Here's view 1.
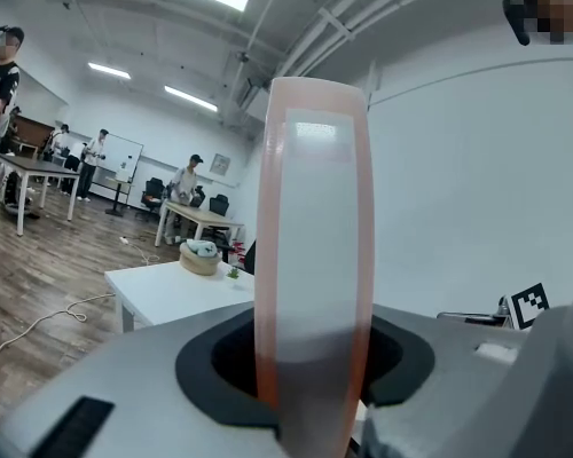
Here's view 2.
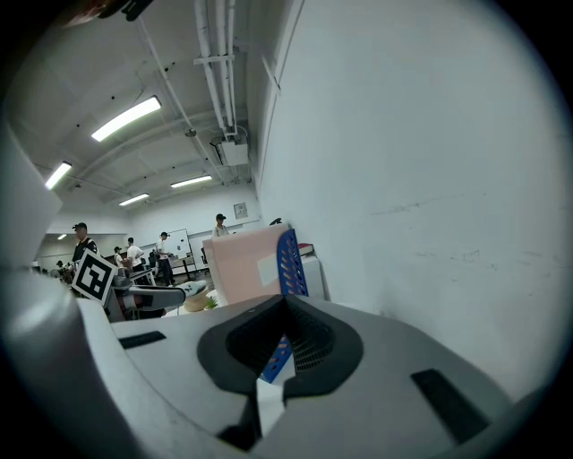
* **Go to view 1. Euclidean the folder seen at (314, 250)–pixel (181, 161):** 5.62 m
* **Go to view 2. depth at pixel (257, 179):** 3.81 m
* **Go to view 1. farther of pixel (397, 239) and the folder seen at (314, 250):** pixel (397, 239)
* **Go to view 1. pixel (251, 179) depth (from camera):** 4.03 m
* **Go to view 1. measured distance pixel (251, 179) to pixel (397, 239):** 3.77 m
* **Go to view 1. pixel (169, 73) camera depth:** 2.84 m
